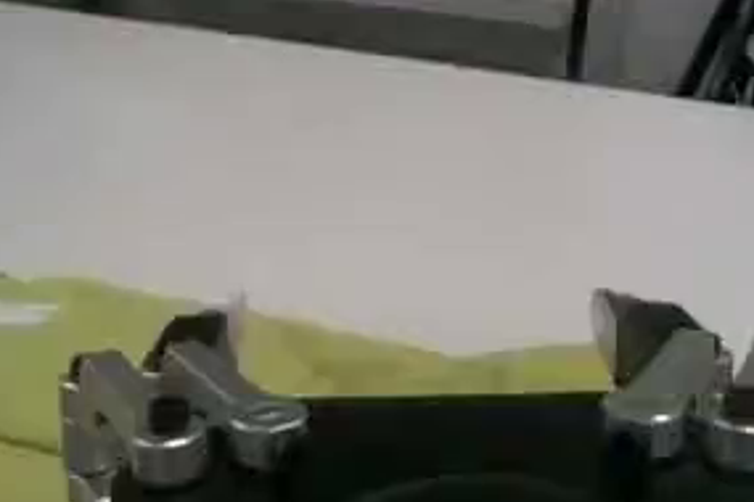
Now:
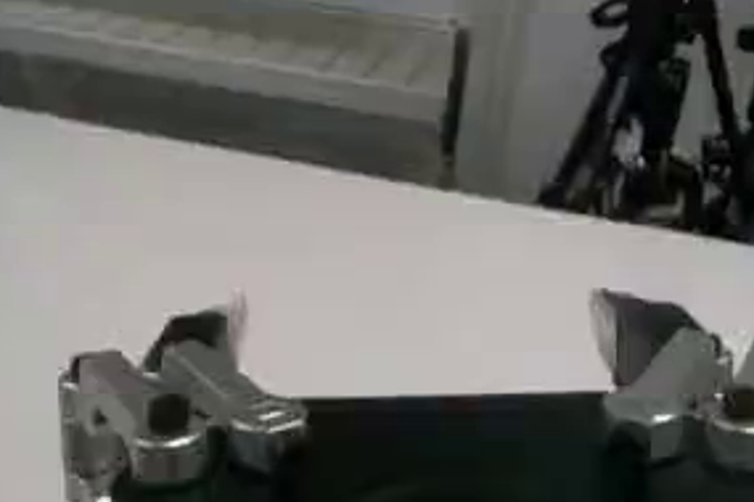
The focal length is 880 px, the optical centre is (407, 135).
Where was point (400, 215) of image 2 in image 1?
[541, 115]
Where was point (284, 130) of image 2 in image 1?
[401, 46]
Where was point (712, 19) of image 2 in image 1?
out of view
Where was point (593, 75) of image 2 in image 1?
out of view
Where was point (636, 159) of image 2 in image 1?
out of view
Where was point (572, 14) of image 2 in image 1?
out of view
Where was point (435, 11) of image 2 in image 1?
out of view
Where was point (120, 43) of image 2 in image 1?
out of view
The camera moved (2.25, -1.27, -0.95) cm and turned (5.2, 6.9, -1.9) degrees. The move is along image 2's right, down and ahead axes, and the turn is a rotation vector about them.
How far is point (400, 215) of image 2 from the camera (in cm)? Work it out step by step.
Match in image 1: (541, 115)
Lens distortion: small
Corrected for the turn = (541, 115) rotated by (-5.2, -6.9, 1.9) degrees = (433, 197)
Disparity in x = 433 − 400 = 33 px
Pixels from centre = 433 − 407 = 26 px
Depth = (focal length × move right − pixels from centre × move ahead) / disparity = (880 × 2.25 − 26 × (-0.95)) / 33 = (1980 − (-24.7)) / 33 = 2004.7 / 33 = 60.7 cm
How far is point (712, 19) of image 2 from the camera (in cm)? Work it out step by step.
Match in image 1: out of view, so can't triangulate
Depth ≈ 117.8 cm
